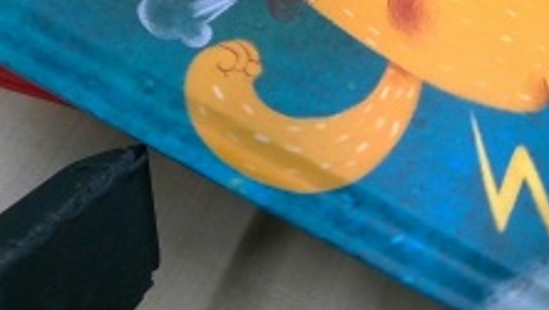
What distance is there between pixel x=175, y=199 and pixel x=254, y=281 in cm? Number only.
2.6

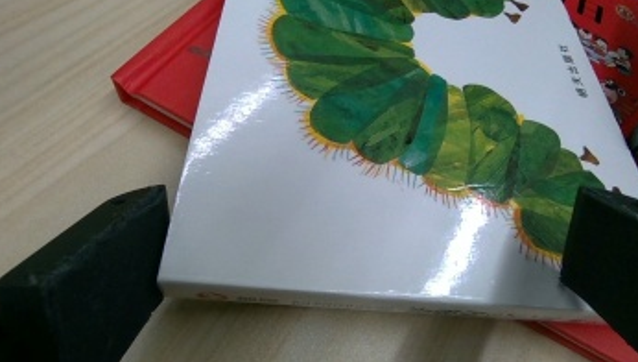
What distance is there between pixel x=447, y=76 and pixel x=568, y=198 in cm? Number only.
4.9

